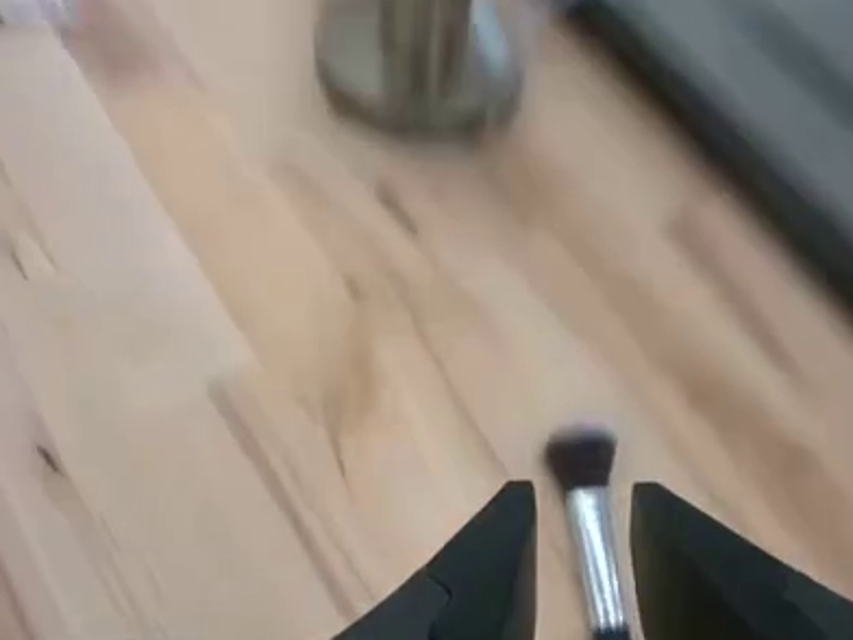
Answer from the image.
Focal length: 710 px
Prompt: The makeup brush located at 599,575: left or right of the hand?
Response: Right.

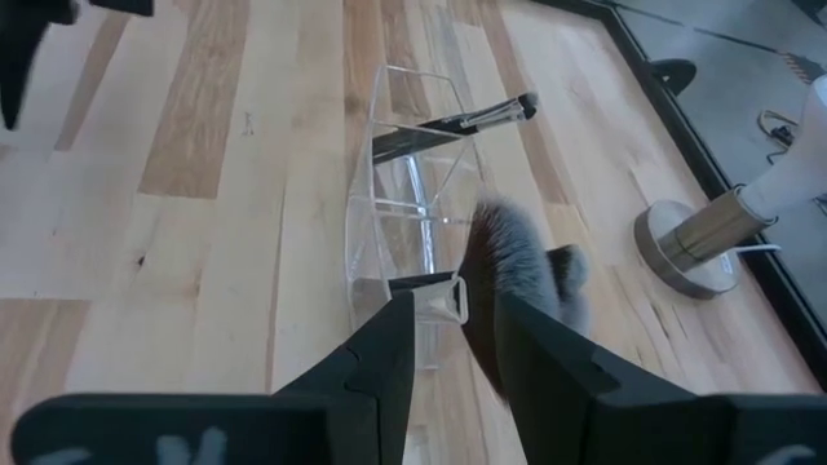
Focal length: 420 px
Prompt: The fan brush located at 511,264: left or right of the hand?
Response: Right.

